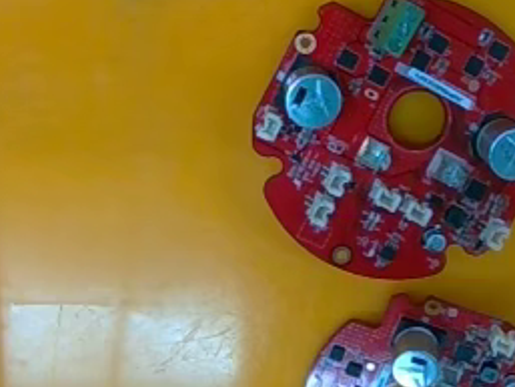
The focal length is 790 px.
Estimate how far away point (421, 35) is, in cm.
23.8
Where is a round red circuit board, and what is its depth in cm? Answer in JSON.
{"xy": [341, 179], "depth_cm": 24.5}
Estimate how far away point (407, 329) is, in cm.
27.6
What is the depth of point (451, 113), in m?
0.248
